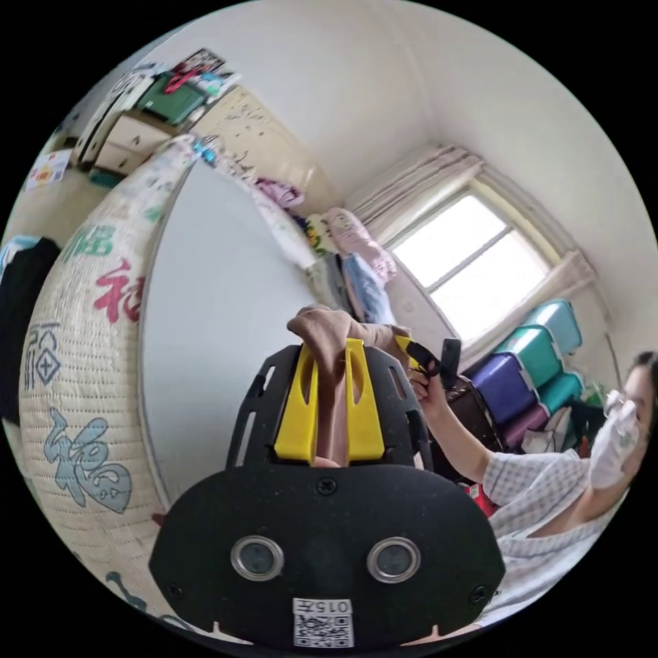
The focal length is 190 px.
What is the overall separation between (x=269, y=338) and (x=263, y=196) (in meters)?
1.674

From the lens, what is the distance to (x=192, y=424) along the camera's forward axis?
15.6cm

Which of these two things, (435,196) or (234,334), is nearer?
(234,334)

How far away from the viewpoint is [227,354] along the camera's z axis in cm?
25.7

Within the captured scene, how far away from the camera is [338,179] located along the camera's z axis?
2073 mm

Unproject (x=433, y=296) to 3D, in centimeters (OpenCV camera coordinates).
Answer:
(119.7, -45.2, 205.0)

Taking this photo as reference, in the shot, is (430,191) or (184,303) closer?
(184,303)

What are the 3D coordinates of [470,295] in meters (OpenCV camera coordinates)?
(1.576, -0.445, 1.824)

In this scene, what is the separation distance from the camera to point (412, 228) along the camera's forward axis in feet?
7.079

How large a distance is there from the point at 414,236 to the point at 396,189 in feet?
2.135

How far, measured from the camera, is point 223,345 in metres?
0.258

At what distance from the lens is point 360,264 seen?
0.847 m

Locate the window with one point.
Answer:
[473,264]

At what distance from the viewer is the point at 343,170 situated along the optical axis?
1.954 meters

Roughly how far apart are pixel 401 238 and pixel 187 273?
2.559 metres

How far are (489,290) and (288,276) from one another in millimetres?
2219

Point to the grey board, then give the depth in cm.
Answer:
[218,308], 29.4 cm

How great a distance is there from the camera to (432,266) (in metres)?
2.067

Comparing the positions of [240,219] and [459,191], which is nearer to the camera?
[240,219]
